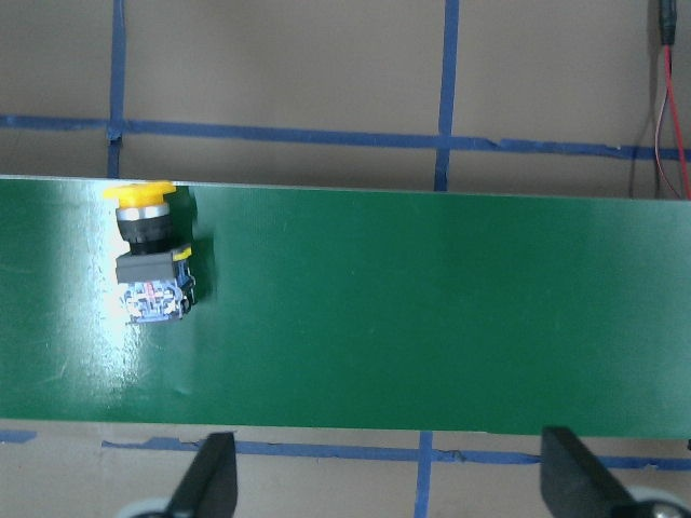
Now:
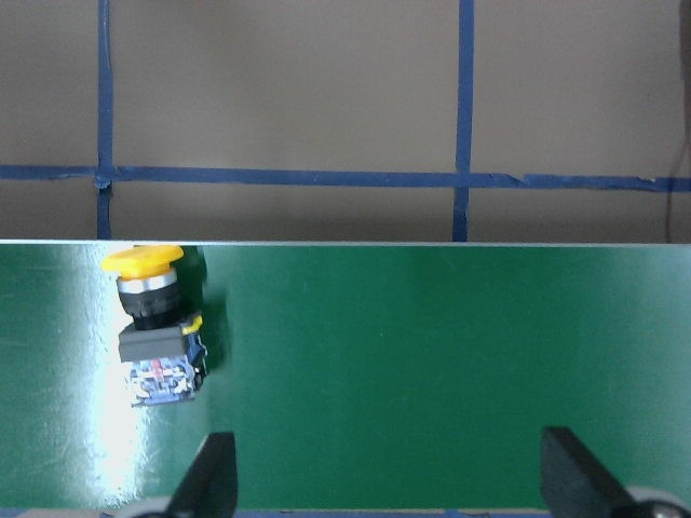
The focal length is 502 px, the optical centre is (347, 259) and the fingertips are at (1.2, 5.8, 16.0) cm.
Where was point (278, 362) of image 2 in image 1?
[259, 294]
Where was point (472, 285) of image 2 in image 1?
[442, 229]
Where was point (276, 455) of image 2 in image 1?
[255, 378]
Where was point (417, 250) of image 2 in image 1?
[387, 197]
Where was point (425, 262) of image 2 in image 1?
[394, 208]
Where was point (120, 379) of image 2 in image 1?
[116, 299]
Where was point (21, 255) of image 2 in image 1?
[30, 189]
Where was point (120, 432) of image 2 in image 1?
[114, 351]
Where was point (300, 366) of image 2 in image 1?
[279, 298]
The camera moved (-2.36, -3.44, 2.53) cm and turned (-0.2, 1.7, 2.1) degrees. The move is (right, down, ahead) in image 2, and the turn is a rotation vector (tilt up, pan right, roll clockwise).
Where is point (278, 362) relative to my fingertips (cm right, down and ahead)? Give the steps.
Match in image 1: (259, 294)
Lens distortion: small
Corrected for the turn = (259, 294) rotated by (0.2, -1.7, -2.1) degrees = (245, 296)
Shift in y = 296 - 362 = -66 px
Pixels from centre = 296 - 259 = 37 px
Depth = (focal length * move down - pixels from centre * move ahead) / shift = (502 * (-3.44) - 37 * 2.53) / (-66) = (-1726.88 - 93.61) / (-66) = -1820.49 / (-66) = 27.6 cm
Right of the camera = (x - centre x) * depth / focal length = (278 - 347) * 27.6 / 502 = -3.8 cm
Down from the camera = (y - centre y) * depth / focal length = (362 - 259) * 27.6 / 502 = 5.7 cm
Offset = (right, down, depth) - fingertips = (-3.8, 5.7, 27.6) - (1.2, 5.8, 16.0) = (-5.0, -0.1, 11.6) cm
Would the fingertips close on that exact spot? no
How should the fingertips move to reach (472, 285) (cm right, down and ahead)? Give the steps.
Match in image 1: (442, 229)
Lens distortion: small
Corrected for the turn = (442, 229) rotated by (0.2, -1.7, -2.1) degrees = (425, 224)
Shift in y = 224 - 285 = -61 px
Pixels from centre = 224 - 259 = -35 px
Depth = (focal length * move down - pixels from centre * move ahead) / shift = (502 * (-3.44) - (-35) * 2.53) / (-61) = (-1726.88 - (-88.55)) / (-61) = -1638.33 / (-61) = 26.9 cm
Right of the camera = (x - centre x) * depth / focal length = (472 - 347) * 26.9 / 502 = 6.7 cm
Down from the camera = (y - centre y) * depth / focal length = (285 - 259) * 26.9 / 502 = 1.4 cm
Offset = (right, down, depth) - fingertips = (6.7, 1.4, 26.9) - (1.2, 5.8, 16.0) = (5.5, -4.4, 10.9) cm
Would the fingertips close on that exact spot? no
